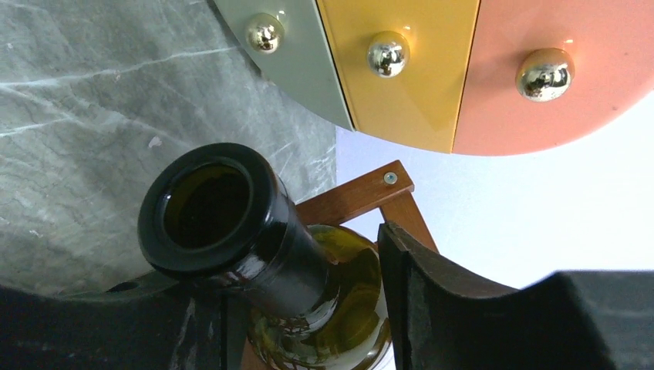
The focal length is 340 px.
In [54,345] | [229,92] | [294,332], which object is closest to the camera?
[54,345]

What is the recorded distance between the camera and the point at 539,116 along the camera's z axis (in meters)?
0.179

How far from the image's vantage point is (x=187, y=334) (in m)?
0.073

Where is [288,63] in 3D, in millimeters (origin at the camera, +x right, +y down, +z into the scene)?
(-30, -82, 228)

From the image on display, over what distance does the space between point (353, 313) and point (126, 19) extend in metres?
0.193

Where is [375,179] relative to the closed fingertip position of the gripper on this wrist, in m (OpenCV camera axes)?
(0.030, -0.021, 0.045)

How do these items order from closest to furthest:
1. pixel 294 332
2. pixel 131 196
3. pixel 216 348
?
pixel 216 348, pixel 294 332, pixel 131 196

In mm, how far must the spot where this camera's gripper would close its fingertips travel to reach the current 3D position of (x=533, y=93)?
113

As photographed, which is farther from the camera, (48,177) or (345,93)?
(345,93)

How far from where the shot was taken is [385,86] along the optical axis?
0.205 m

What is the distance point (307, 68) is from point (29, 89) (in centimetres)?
14.5

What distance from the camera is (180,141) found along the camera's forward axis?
241 mm

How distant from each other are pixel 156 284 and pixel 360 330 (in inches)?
3.26

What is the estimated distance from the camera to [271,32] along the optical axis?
195mm

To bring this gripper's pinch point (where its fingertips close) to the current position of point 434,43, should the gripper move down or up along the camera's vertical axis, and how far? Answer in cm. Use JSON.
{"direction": "up", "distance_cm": 8.7}

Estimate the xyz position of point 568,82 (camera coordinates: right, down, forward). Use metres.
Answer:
(0.101, -0.043, 0.142)

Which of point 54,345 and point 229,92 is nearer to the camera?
point 54,345

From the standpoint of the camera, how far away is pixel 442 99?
19.6 cm

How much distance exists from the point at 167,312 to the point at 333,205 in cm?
12.9

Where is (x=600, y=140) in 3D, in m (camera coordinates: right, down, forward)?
(0.276, -0.044, 0.341)

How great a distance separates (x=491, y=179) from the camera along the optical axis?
1.404ft

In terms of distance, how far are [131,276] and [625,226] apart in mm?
509

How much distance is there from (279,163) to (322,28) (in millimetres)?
209

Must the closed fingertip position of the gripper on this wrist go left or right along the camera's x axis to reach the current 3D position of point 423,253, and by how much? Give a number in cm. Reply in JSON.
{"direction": "right", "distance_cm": 3.2}

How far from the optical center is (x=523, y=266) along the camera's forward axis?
49.5 centimetres

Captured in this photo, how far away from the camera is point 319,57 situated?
207mm

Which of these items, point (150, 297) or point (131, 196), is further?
point (131, 196)
